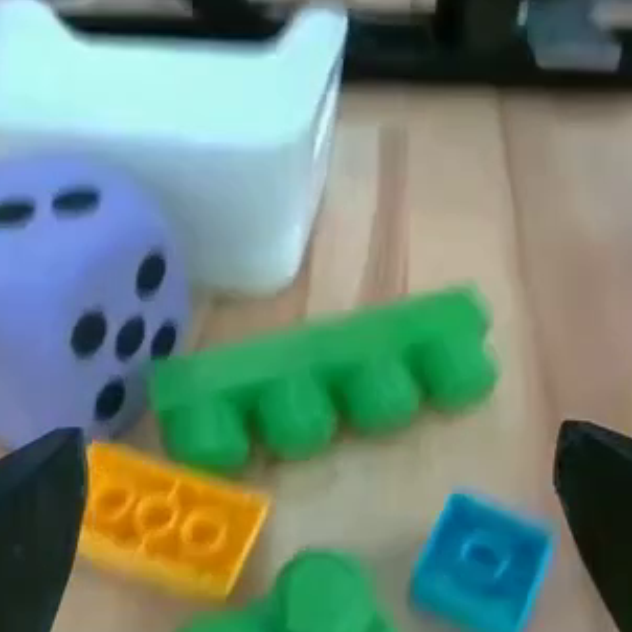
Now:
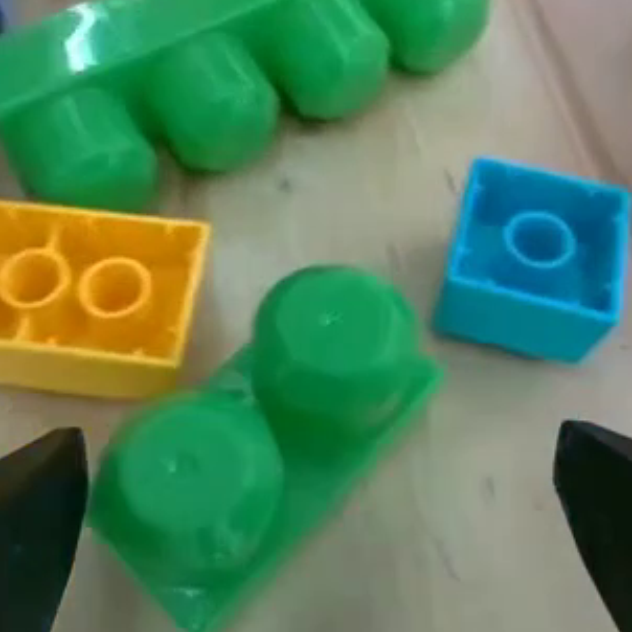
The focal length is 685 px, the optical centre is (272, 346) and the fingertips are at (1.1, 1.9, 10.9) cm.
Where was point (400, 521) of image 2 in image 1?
out of view
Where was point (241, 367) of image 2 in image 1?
[264, 605]
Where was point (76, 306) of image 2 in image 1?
[177, 537]
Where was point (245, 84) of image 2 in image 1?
[316, 412]
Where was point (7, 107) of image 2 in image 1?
[166, 403]
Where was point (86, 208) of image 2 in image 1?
[199, 472]
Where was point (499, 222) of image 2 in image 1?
[459, 539]
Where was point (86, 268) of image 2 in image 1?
[189, 514]
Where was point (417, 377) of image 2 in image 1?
out of view
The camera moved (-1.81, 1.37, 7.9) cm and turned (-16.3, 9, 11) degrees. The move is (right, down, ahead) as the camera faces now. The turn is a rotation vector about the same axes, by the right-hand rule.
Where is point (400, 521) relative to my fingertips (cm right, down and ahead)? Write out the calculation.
In image 1: out of view, so can't triangulate
Depth: about 13.0 cm
Right of the camera = (x - centre x) * depth / focal length = (400 - 272) * 13.0 / 685 = 2.4 cm
Down from the camera = (y - centre y) * depth / focal length = (521 - 346) * 13.0 / 685 = 3.3 cm
Offset = (right, down, depth) - fingertips = (2.4, 3.3, 13.0) - (1.1, 1.9, 10.9) = (1.3, 1.4, 2.1) cm
Between the fingers? no
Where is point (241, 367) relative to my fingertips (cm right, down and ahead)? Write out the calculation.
In image 1: (264, 605)
Lens distortion: small
Corrected for the turn = (264, 605) rotated by (16.3, -9, -11) degrees = (188, 408)
Disparity in x = 188 - 241 = -53 px
Pixels from centre = 188 - 272 = -84 px
Depth = (focal length * move right - pixels from centre * move ahead) / disparity = (685 * (-1.81) - (-84) * 7.9) / (-53) = (-1239.85 - (-663.6)) / (-53) = -576.25 / (-53) = 10.9 cm
Right of the camera = (x - centre x) * depth / focal length = (241 - 272) * 10.9 / 685 = -0.5 cm
Down from the camera = (y - centre y) * depth / focal length = (367 - 346) * 10.9 / 685 = 0.3 cm
Offset = (right, down, depth) - fingertips = (-0.5, 0.3, 10.9) - (1.1, 1.9, 10.9) = (-1.6, -1.6, 0.0) cm
Between the fingers? maybe
